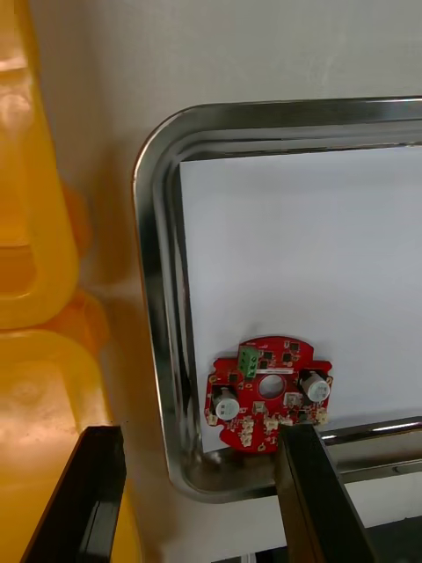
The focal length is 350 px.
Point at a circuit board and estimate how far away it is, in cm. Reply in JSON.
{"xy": [250, 399], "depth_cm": 24.1}
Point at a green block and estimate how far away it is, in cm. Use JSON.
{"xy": [248, 358], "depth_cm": 23.0}
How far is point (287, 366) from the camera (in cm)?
24.2
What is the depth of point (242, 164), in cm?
19.5
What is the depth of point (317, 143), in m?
0.194
